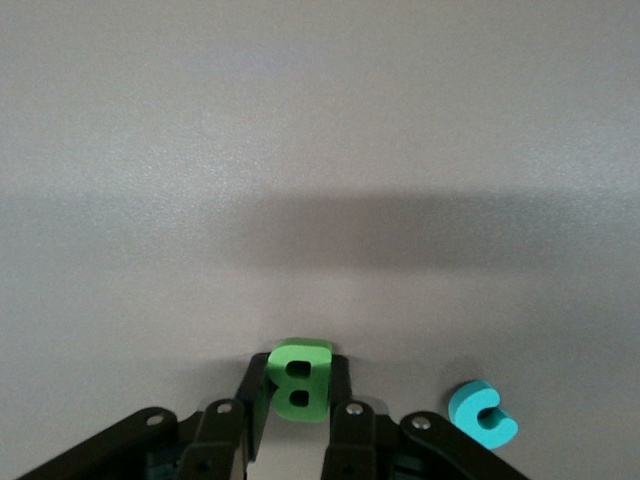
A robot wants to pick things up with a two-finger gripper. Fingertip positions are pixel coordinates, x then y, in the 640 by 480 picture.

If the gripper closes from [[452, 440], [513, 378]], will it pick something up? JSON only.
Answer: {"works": true}

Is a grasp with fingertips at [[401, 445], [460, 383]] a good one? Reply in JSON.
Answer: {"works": false, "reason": "finger_hits_object"}

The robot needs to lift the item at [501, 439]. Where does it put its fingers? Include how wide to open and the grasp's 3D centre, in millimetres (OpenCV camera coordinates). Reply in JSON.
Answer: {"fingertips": [[453, 447], [516, 369]], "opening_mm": 41, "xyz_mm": [65, 67, 156]}

